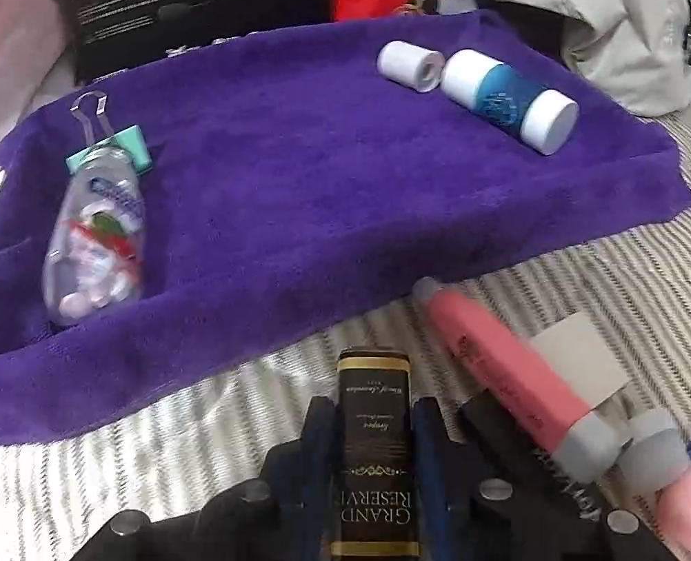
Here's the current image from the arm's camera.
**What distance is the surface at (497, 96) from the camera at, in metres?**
0.204

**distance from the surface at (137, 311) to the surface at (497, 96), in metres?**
0.201

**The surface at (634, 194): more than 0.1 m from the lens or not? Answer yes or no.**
Yes.

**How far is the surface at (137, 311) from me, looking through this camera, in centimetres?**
10.7

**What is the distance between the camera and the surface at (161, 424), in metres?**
0.123

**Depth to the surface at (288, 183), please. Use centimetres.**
19.0

